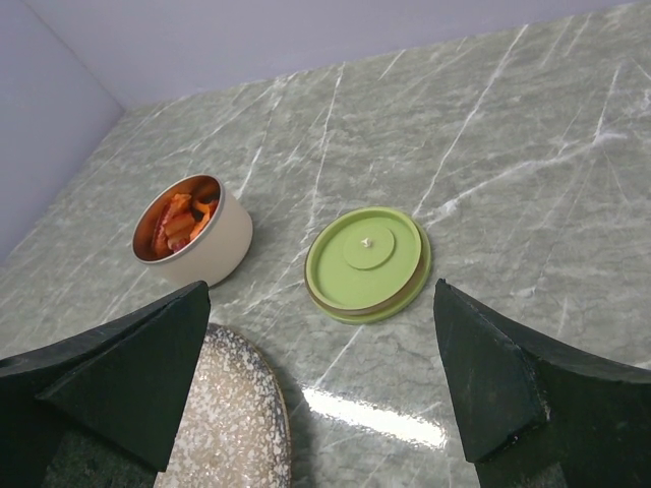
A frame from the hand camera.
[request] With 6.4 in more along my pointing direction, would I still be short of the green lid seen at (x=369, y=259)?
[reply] no
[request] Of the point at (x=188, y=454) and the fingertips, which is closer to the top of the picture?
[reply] the fingertips
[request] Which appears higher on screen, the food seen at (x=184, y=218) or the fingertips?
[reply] the food seen at (x=184, y=218)
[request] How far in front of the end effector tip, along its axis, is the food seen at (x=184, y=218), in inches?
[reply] ~8.5 in
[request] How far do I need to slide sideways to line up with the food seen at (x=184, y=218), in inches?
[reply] 6.3 in to the left
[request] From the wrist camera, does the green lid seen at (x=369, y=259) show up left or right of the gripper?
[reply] right
